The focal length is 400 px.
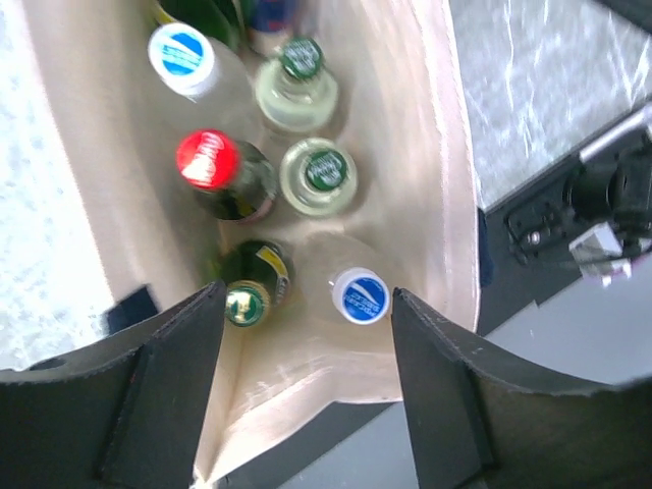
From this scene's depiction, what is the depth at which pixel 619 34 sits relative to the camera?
17.77 inches

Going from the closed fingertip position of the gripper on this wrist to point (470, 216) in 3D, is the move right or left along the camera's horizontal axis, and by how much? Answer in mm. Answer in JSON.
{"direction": "right", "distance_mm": 72}

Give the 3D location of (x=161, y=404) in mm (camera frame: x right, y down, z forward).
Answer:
(-38, 37, 92)

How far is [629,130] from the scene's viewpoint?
0.455 metres

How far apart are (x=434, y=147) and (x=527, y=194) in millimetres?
298

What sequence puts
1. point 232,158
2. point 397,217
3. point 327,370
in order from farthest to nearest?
1. point 397,217
2. point 327,370
3. point 232,158

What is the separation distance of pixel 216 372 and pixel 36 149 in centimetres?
32.9

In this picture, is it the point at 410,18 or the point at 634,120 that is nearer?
the point at 410,18

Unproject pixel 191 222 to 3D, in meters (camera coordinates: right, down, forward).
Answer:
(-0.100, -0.018, 0.299)

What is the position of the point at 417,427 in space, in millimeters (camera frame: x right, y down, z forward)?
(26, 50, 110)

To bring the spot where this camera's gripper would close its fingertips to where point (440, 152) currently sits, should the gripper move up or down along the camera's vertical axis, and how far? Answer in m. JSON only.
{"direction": "up", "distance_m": 0.065}

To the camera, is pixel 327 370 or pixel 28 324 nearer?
pixel 327 370

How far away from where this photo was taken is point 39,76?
153 millimetres

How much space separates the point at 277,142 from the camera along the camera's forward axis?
0.392m

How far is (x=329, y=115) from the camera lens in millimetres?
315

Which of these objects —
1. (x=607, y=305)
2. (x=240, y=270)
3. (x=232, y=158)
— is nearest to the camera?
(x=232, y=158)

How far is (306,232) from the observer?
41.9cm

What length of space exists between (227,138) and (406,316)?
0.361 ft

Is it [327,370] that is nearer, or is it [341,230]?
[327,370]

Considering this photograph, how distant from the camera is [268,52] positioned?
1.276 feet

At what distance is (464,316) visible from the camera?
186mm

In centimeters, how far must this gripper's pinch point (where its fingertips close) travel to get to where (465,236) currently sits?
8.2

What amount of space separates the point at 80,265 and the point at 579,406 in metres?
0.452

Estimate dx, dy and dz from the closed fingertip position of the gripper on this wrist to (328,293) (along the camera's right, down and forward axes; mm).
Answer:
(8, 12, 104)

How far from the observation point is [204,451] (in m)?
0.176

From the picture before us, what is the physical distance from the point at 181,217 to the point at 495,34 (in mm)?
391

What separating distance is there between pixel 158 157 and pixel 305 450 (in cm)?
35.0
